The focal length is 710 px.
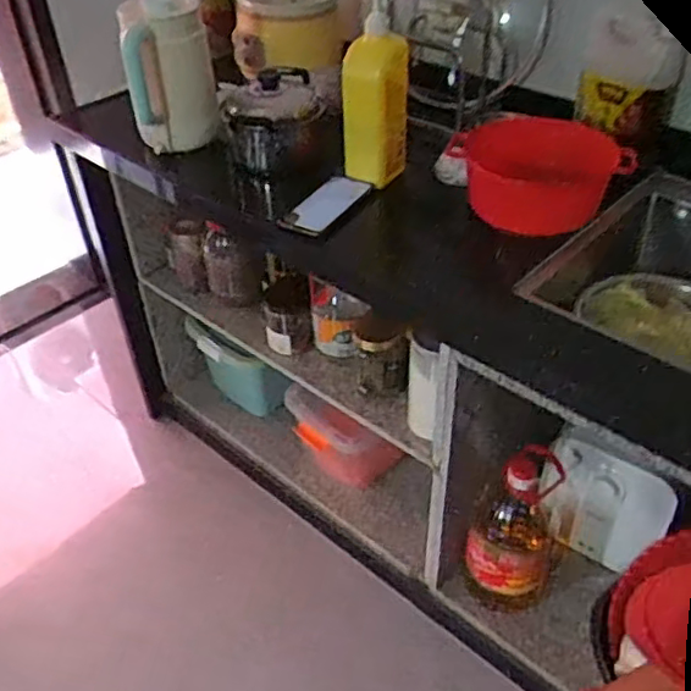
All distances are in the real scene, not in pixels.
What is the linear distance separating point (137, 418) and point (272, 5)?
971mm

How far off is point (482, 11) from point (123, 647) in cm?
136.5

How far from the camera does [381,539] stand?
1.548m

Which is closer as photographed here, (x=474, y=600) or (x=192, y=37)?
(x=192, y=37)

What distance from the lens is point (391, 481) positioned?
5.230 feet

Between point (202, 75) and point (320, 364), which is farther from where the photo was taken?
point (320, 364)

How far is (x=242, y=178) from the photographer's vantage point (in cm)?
116.6

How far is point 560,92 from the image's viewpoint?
1316 millimetres

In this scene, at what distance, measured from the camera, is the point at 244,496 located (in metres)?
1.582

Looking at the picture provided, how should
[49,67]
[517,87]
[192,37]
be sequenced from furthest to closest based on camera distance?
[49,67], [517,87], [192,37]

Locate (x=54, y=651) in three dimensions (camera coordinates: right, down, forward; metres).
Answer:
(-0.587, 0.617, 1.439)

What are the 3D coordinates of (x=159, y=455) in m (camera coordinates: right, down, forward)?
(-0.432, 0.257, 1.657)

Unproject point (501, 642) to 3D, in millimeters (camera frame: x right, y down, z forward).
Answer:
(296, 565, 1356)

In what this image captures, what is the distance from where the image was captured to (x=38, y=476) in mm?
1873

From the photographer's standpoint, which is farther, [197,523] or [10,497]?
[10,497]

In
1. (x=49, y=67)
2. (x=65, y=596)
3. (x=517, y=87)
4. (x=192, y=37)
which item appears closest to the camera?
(x=192, y=37)

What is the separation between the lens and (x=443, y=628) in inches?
54.54

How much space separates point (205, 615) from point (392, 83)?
3.575 feet

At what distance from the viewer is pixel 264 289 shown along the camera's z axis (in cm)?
142.6

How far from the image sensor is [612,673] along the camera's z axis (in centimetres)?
119.5

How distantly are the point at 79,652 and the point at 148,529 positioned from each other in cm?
27.6

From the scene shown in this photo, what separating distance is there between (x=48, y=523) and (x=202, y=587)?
0.631m

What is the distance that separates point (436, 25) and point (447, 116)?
17.2 centimetres
